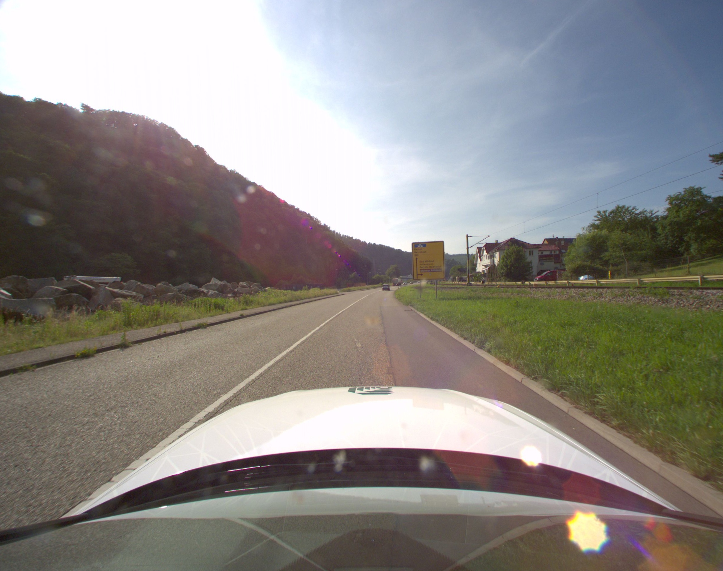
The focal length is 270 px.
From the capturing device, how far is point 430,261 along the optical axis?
21.4 metres

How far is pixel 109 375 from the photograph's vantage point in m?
4.67

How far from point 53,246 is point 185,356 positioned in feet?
266

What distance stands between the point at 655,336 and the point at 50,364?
11.1 metres

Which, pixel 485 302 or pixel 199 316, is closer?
pixel 199 316

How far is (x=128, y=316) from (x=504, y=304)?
50.2 feet

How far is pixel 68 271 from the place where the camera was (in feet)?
193

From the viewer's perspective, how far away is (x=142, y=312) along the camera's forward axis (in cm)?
1045

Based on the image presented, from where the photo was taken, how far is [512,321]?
6.91m

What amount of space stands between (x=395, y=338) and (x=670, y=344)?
5.43 metres

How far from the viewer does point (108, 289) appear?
12447 millimetres

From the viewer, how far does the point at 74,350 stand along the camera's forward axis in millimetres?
6212

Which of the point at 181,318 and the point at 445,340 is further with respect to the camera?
the point at 181,318

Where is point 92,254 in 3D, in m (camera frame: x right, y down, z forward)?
(-78.82, -8.42, 77.80)

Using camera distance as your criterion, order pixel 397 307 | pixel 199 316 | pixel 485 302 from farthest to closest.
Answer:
pixel 397 307
pixel 485 302
pixel 199 316

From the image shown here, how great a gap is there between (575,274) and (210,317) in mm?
42519

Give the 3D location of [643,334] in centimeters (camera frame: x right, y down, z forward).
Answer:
(533, 97, 520)

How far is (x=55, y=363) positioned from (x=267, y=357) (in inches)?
158

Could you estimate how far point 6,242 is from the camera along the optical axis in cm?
5375

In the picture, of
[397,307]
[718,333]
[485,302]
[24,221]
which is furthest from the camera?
[24,221]

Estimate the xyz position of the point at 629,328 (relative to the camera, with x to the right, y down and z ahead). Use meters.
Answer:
(5.33, 0.89, 5.48)

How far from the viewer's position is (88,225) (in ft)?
233

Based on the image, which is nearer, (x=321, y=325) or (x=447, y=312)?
(x=321, y=325)
